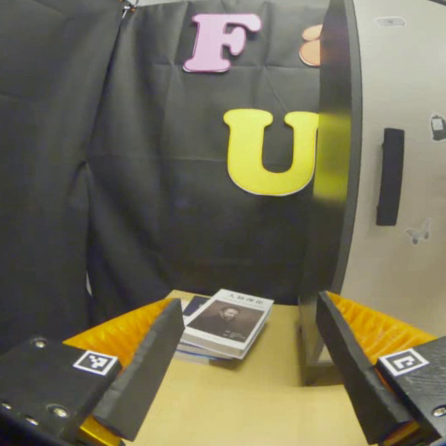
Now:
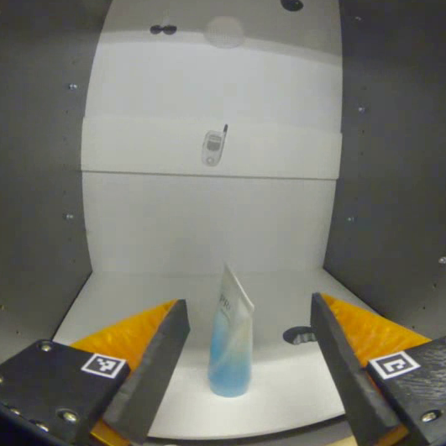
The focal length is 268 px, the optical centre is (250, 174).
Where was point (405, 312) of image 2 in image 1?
hidden
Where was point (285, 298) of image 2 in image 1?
hidden
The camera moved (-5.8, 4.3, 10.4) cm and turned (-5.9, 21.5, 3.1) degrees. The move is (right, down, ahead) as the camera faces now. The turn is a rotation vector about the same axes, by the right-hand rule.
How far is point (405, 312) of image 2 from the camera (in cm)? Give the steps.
Same point in image 1: hidden, so can't triangulate
Depth by eye: about 22.4 cm
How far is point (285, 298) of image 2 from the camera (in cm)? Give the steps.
Same point in image 1: hidden, so can't triangulate
Depth by eye: about 32.7 cm
